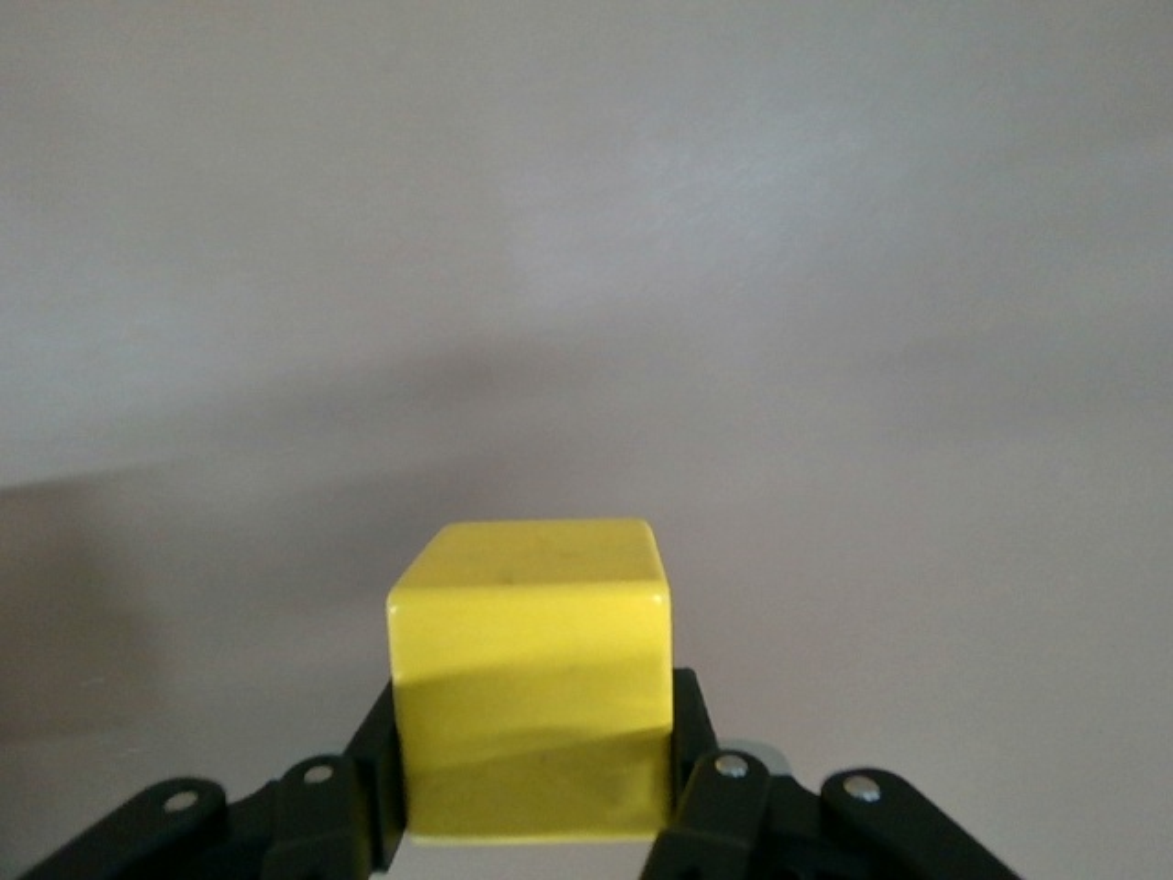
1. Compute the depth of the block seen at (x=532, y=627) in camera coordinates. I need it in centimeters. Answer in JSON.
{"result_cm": 12.3}
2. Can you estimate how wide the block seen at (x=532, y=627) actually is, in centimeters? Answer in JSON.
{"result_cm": 4.9}
